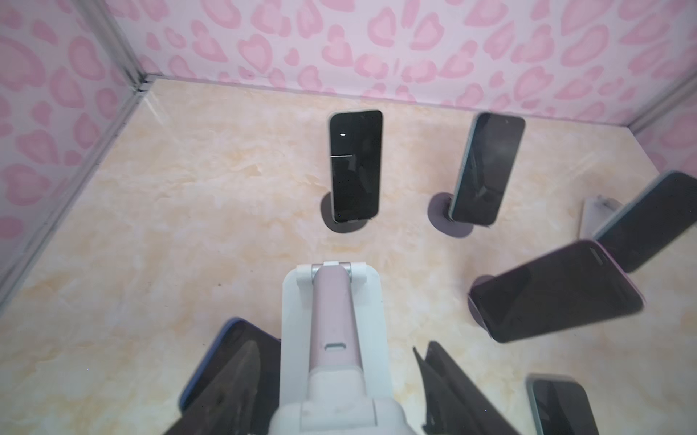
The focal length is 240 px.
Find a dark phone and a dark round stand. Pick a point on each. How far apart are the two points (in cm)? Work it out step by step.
Dark phone: at (354, 127), depth ≈ 29.9 cm
Dark round stand: at (458, 230), depth ≈ 42.2 cm
Offset in the image plane ≈ 22.6 cm
Depth offset = 42.2 − 29.9 = 12.3 cm
Total distance = √(offset in the image plane² + depth offset²) = √(22.6² + 12.3²) = 25.7 cm
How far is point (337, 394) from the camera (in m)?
0.083
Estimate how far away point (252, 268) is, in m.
0.367
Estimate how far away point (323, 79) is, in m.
0.567
